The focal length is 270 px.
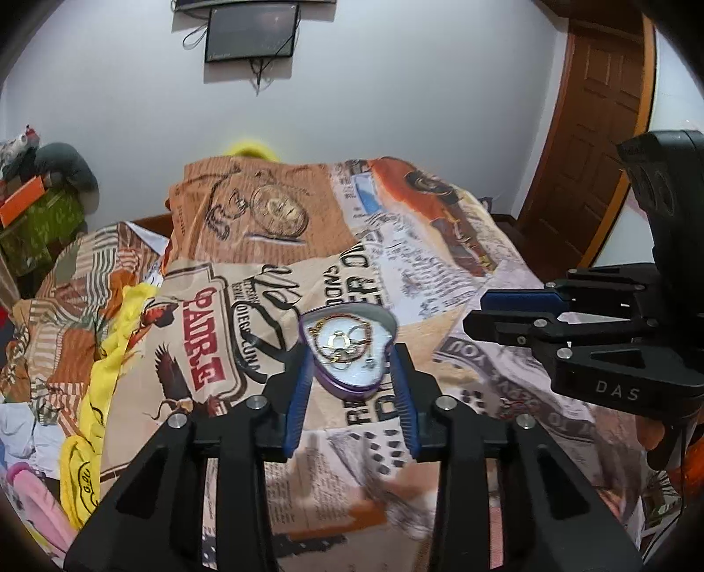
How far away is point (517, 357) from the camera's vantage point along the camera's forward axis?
25.9 cm

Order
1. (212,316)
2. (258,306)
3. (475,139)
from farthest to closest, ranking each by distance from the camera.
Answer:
(475,139) > (258,306) > (212,316)

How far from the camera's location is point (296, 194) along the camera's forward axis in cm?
59.7

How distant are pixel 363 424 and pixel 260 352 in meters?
0.123

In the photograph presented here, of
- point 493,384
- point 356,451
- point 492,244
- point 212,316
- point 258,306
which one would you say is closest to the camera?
point 356,451

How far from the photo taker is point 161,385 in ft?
0.680

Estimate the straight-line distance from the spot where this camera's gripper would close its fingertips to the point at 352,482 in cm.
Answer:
13.2

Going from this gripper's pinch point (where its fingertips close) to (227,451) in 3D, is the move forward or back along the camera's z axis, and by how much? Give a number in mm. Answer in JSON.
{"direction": "back", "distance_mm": 75}

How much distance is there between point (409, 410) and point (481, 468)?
3.4 cm

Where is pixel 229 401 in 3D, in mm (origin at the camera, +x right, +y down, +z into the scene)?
(-111, 106, 208)

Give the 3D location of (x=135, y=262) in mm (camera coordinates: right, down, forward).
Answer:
(-650, -62, 616)

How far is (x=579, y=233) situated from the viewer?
4.515 ft

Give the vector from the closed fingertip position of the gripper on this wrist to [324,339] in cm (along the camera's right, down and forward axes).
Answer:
(-2.8, 2.1, 13.4)

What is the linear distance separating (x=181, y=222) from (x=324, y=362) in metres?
0.414

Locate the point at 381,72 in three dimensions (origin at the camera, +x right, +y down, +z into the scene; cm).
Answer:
(14.3, -106.7, 106.2)

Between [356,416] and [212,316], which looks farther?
[212,316]

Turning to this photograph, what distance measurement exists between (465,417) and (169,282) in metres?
0.462

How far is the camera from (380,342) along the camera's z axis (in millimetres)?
269

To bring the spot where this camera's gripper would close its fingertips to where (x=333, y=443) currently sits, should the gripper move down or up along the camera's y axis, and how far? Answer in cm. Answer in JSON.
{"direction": "down", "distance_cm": 10.3}

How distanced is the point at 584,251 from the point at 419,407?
205.5 cm

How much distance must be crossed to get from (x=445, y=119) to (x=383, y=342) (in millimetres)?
1577

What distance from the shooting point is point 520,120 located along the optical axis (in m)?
1.427

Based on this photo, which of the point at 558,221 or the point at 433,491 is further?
the point at 558,221

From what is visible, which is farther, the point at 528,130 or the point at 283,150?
the point at 528,130

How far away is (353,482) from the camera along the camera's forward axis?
174 mm

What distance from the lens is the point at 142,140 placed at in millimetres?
875

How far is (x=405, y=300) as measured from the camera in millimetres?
340
